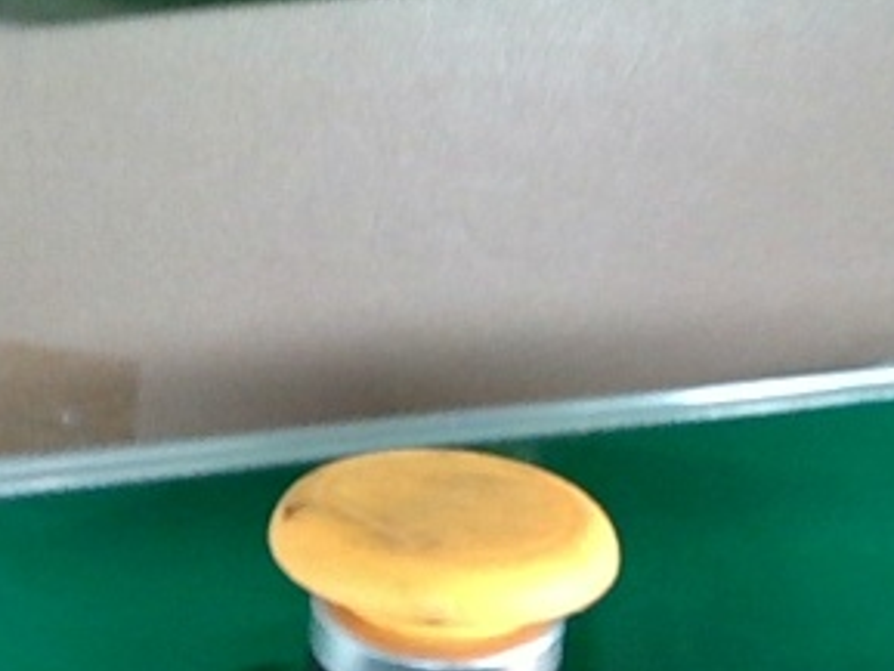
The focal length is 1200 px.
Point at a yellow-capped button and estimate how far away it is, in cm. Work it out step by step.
Pixel: (437, 551)
Edge pixels: (273, 553), (617, 553)
Size in the image = 617 - 273 = 344 px
Real size ≈ 3.8 cm
Depth = focal length * real size / size in the image = 1200 * 3.8 / 344 = 13.3 cm
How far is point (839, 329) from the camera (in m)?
0.23
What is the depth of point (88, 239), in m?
0.23
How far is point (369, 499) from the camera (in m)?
0.14
